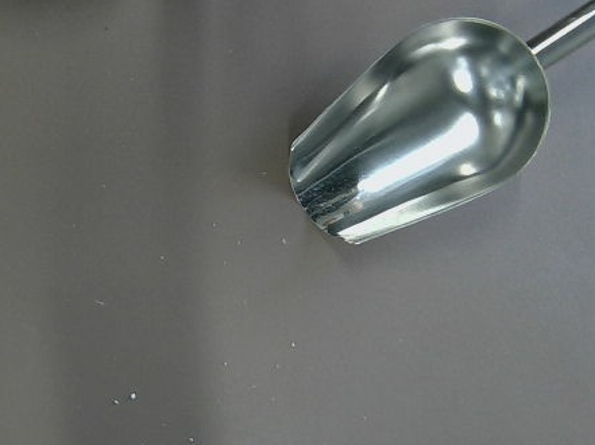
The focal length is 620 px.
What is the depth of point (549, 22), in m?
0.38
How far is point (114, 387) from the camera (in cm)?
37.9
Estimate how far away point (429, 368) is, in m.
0.38
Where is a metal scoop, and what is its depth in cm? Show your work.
Pixel: (447, 115)
Edge pixels: (450, 21), (541, 140)
Size in the image = √((541 - 450)² + (140 - 21)²) = 150 px
Physical size ≈ 8.1 cm
Distance = focal length · physical size / size in the image = 620 · 8.1 / 150 = 33.5 cm
